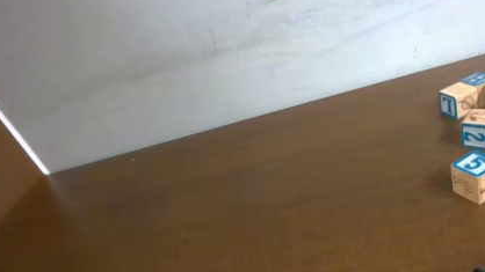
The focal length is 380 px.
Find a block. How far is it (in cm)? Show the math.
Pixel: (477, 168)
Endpoints: (477, 152), (477, 203)
Size in the image = 203 - 152 = 51 px
Physical size ~ 4.5 cm
Depth = focal length * physical size / size in the image = 380 * 4.5 / 51 = 33.5 cm
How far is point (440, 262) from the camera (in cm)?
29.0
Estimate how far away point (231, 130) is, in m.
0.626
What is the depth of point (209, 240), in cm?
39.9
